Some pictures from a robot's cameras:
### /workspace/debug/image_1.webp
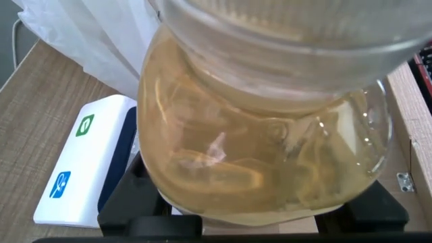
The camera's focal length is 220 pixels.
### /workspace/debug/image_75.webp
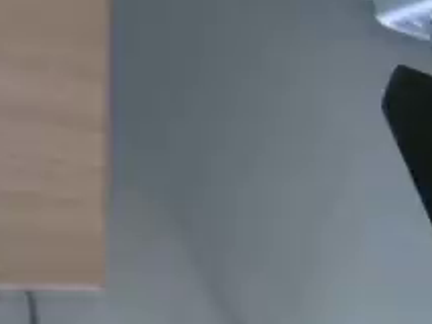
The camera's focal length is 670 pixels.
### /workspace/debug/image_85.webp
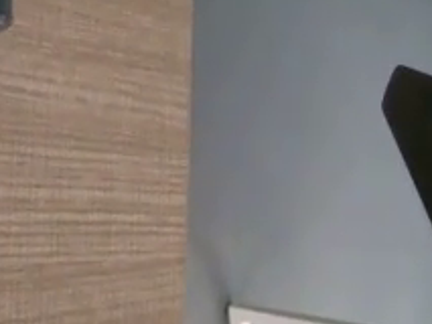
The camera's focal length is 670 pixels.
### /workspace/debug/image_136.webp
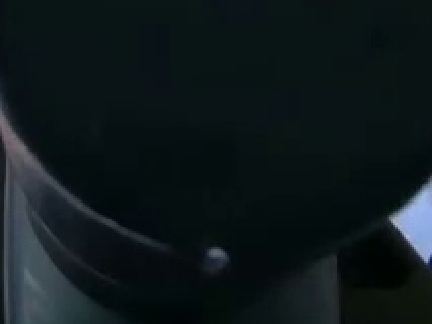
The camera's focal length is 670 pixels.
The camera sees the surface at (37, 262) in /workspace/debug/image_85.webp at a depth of 24 centimetres.
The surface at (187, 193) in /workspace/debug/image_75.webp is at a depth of 149 centimetres.
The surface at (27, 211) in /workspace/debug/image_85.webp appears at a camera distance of 24 centimetres.
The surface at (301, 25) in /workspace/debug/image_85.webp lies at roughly 171 centimetres from the camera.
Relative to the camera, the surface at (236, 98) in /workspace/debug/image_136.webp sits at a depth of 5 centimetres.
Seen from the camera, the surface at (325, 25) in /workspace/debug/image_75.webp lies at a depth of 198 centimetres.
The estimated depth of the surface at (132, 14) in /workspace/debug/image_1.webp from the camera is 16 centimetres.
